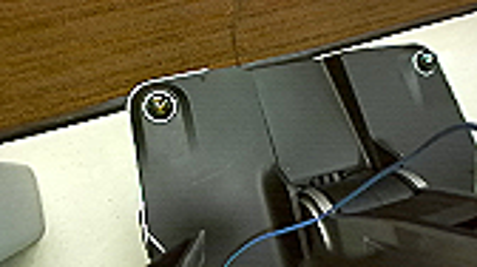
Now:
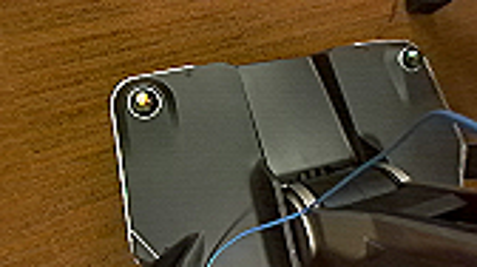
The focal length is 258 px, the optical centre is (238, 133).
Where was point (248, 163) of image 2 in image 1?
[262, 168]
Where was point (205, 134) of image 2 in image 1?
[220, 139]
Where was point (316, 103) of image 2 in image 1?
[329, 107]
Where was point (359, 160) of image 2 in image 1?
[373, 165]
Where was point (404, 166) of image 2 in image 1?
[420, 171]
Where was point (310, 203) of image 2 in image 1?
[327, 209]
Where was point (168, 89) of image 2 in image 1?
[182, 93]
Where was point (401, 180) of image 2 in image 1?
[418, 186]
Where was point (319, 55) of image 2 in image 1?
[333, 61]
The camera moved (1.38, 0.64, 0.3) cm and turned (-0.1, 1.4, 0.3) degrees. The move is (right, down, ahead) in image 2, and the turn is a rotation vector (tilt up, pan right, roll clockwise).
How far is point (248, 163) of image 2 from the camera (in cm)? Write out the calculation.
Same point in image 1: (262, 168)
Lens distortion: small
Without the rotation = (262, 168) rotated by (0.1, -1.4, -0.3) degrees = (256, 167)
Parallax in x = 256 − 248 = 8 px, too small to triangulate
Estimated depth ≈ 43.4 cm
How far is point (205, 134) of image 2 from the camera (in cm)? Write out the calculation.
Same point in image 1: (220, 139)
Lens distortion: small
Without the rotation = (220, 139) rotated by (0.1, -1.4, -0.3) degrees = (214, 139)
Parallax in x = 214 − 205 = 9 px, too small to triangulate
Estimated depth ≈ 43.7 cm
